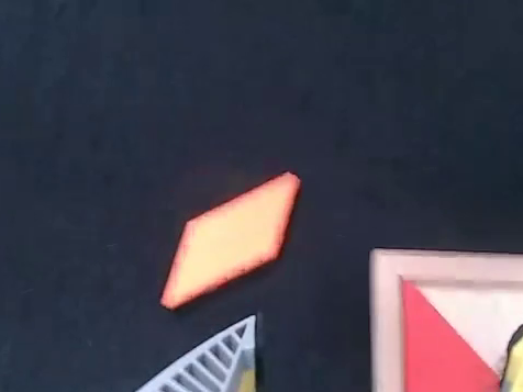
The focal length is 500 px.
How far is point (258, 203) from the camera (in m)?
0.213
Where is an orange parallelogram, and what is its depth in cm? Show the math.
Location: (235, 237)
Endpoints: (213, 208), (245, 272)
Size in the image = sqrt((245 - 213)^2 + (272 - 208)^2) = 72 px
True size: about 3.1 cm
Depth = focal length * true size / size in the image = 500 * 3.1 / 72 = 21.5 cm
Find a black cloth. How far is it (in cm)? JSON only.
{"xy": [453, 124], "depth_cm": 23.0}
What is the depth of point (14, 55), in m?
0.218
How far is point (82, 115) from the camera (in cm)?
21.5
